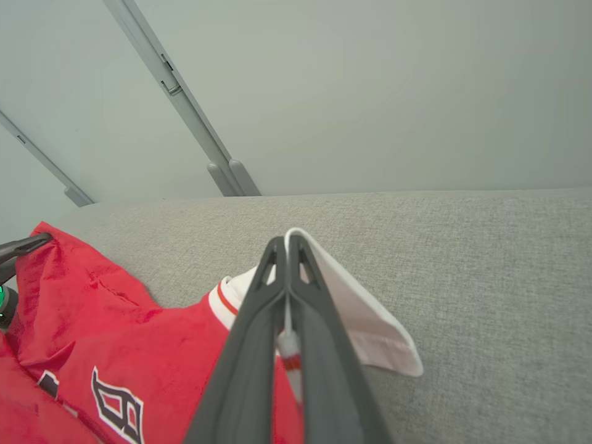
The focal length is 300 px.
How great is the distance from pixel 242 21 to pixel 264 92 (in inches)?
4.45

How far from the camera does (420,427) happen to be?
12.2cm

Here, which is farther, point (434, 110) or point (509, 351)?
point (434, 110)

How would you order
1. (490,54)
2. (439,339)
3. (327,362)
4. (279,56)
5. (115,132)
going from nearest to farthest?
(327,362), (439,339), (490,54), (279,56), (115,132)

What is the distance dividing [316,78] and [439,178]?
25.5 cm

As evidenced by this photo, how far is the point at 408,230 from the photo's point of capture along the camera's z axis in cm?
19.7

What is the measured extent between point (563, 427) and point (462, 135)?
409 mm

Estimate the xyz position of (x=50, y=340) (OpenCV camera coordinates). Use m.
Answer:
(-0.194, 0.095, 0.225)

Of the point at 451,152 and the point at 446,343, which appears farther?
the point at 451,152

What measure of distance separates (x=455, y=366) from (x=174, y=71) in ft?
2.120

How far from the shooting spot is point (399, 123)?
465 mm

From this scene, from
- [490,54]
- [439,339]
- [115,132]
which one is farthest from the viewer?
[115,132]

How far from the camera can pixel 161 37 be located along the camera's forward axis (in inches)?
20.77

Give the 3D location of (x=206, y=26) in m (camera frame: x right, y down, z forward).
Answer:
(-0.144, -0.316, 0.474)

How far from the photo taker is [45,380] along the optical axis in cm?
20.2

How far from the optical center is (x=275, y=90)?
1.685ft

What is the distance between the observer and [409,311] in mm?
157

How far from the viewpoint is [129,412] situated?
0.157 metres

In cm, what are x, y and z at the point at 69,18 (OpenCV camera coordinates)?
(-45.5, -41.3, 56.4)

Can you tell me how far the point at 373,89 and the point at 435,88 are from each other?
0.081 meters

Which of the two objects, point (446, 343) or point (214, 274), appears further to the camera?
point (214, 274)

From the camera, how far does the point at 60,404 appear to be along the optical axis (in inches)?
7.12

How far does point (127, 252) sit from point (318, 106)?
0.365m
